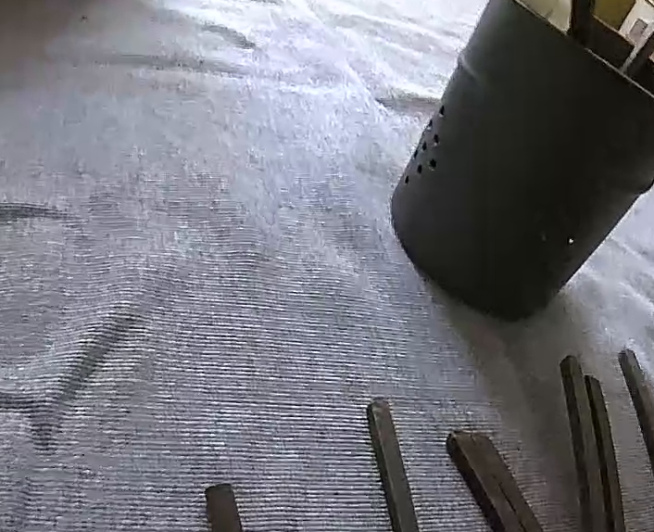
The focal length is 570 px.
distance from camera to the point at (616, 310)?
23.5 centimeters
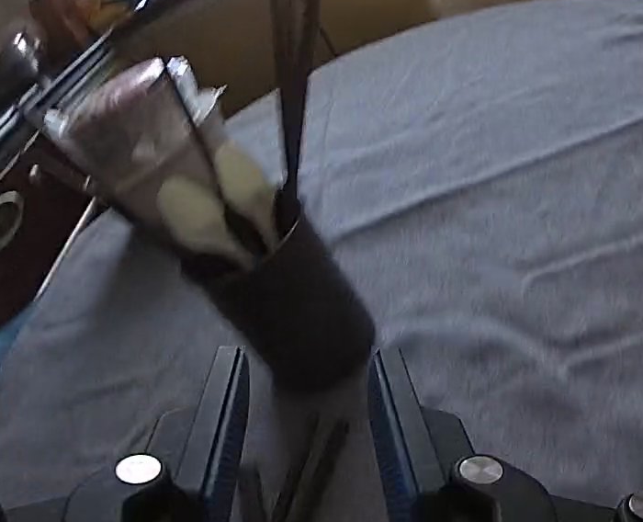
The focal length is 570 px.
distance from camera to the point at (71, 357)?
49.4 centimeters
